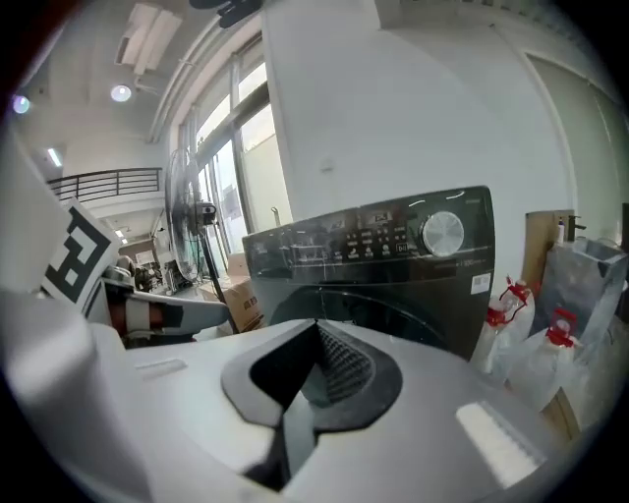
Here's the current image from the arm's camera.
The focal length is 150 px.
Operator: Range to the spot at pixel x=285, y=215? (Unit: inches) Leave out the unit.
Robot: 59.9
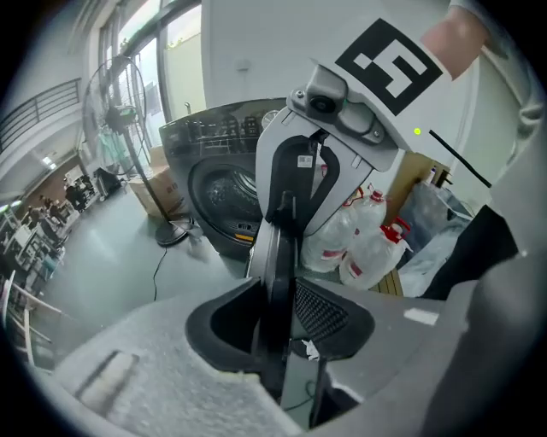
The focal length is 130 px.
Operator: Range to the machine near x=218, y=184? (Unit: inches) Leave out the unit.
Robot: 19.0
